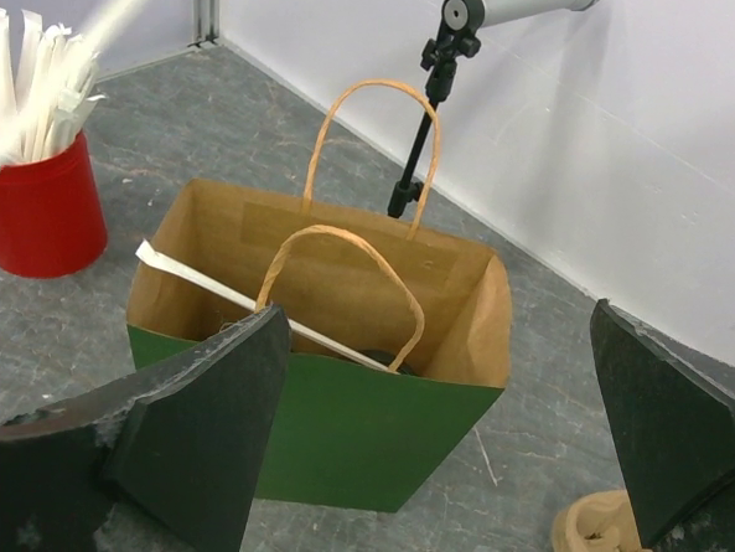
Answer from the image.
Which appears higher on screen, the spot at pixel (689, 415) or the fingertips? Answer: The fingertips.
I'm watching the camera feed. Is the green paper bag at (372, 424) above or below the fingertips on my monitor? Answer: Below.
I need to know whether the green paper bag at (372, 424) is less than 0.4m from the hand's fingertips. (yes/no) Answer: Yes.
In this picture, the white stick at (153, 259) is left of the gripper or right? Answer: Left.
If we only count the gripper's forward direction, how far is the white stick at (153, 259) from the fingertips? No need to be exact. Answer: 0.10m.
